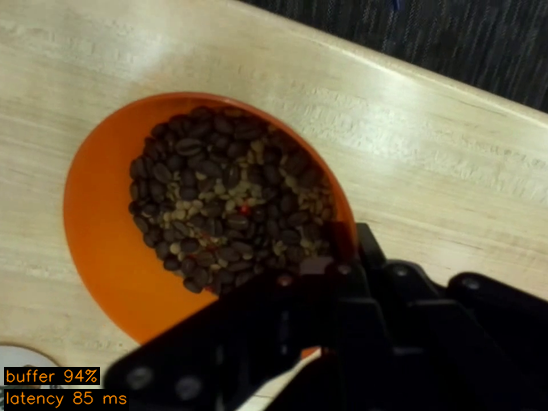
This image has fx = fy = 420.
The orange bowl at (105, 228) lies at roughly 196 mm from the camera.
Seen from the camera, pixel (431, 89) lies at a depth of 238 mm.
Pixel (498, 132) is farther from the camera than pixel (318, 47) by 33 mm.
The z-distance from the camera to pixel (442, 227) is 278 mm.
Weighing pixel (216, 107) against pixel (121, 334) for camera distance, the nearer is pixel (216, 107).
